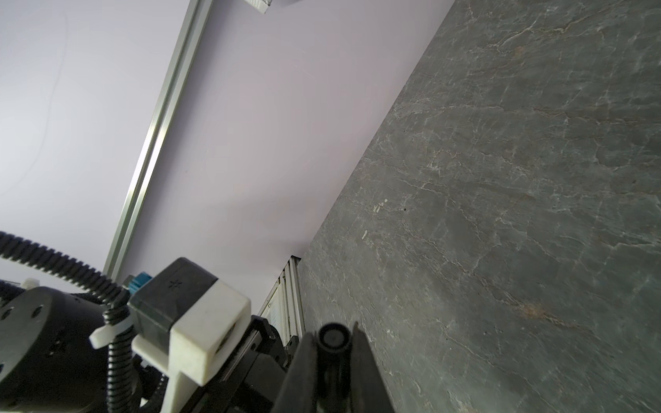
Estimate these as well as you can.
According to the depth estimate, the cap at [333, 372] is 0.081 metres from the camera.
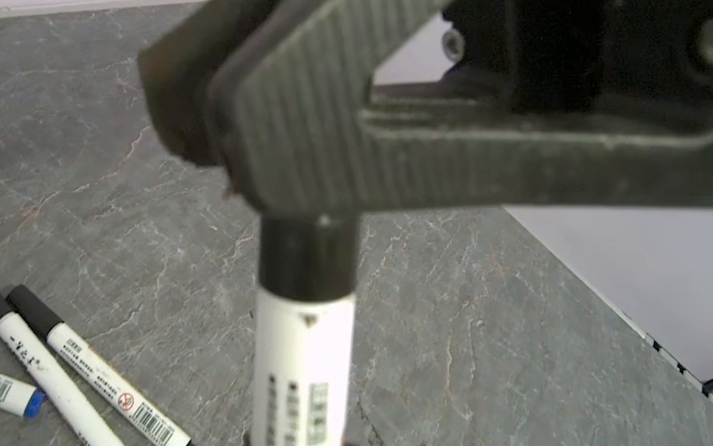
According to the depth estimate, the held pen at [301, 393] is 0.068 metres from the camera.
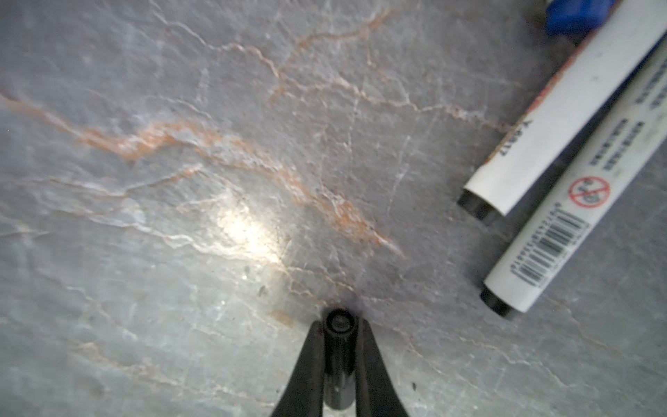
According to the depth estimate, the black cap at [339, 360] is 0.070 metres from the camera.
